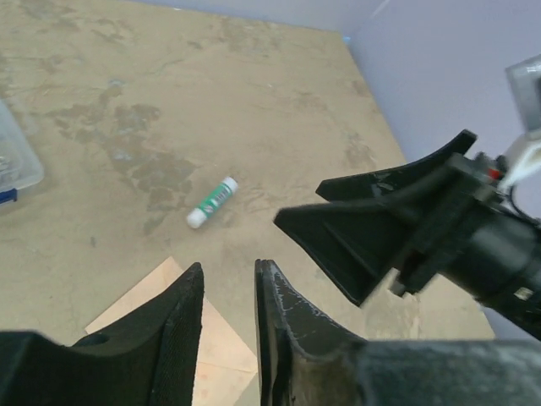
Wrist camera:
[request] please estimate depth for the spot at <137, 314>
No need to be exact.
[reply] 3 in.
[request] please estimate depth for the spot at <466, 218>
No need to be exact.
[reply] 8 in.
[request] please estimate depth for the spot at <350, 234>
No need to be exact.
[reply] 9 in.
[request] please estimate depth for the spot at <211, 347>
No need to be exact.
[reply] 15 in.
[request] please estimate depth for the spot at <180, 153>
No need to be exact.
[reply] 18 in.
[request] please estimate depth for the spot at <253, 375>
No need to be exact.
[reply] 16 in.
